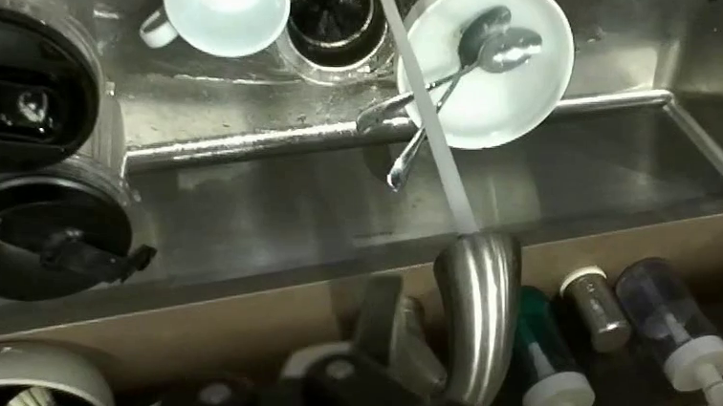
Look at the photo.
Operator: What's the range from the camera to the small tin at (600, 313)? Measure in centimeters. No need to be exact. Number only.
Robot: 60
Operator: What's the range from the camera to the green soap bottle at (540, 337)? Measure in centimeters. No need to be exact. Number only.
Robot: 60
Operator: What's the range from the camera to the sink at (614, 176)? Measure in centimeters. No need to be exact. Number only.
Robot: 67
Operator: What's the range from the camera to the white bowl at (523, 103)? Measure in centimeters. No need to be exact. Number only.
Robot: 68
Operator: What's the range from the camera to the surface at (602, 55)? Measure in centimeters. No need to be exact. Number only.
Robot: 70
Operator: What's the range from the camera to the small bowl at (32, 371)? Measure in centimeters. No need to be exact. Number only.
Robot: 53
